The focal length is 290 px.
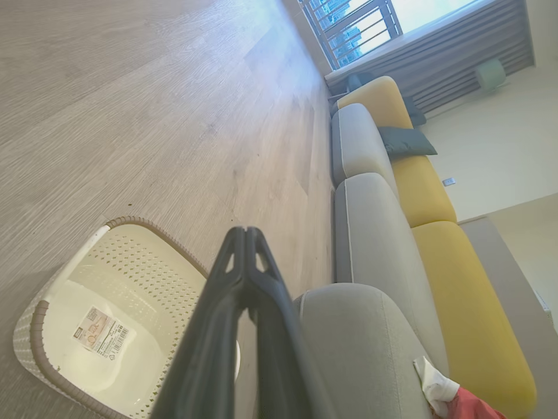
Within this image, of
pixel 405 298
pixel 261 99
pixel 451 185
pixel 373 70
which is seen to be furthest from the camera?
pixel 373 70

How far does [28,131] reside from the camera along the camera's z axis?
441mm

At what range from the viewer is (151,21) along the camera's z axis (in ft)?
2.81

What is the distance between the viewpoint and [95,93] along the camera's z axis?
58.8 centimetres

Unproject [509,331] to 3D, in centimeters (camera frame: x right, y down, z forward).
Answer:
(112.5, 59.9, 145.8)

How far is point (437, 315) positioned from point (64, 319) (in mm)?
1723

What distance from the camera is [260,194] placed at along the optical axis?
1.11 metres

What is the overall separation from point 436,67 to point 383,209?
2.67 metres

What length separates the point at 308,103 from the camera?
2387 mm

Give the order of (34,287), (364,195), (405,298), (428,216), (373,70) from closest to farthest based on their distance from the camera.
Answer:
(34,287) < (405,298) < (364,195) < (428,216) < (373,70)

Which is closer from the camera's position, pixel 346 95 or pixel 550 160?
pixel 550 160

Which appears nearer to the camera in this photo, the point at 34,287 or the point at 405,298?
the point at 34,287

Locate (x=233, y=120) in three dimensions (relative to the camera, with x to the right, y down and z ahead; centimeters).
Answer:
(-18.5, -36.3, 112.6)

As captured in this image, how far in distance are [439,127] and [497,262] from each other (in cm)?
197.4

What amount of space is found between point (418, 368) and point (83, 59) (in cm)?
103.5

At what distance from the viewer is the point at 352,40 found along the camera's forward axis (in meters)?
3.74

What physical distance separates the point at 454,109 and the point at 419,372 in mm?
3676

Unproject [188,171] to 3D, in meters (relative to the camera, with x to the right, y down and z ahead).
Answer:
(-0.258, -0.108, 0.779)

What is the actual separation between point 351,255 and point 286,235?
1.528ft

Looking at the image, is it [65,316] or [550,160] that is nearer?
[65,316]

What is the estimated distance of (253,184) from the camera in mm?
1085

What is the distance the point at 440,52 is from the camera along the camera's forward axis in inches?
126.82

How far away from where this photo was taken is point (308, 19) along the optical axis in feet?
11.14
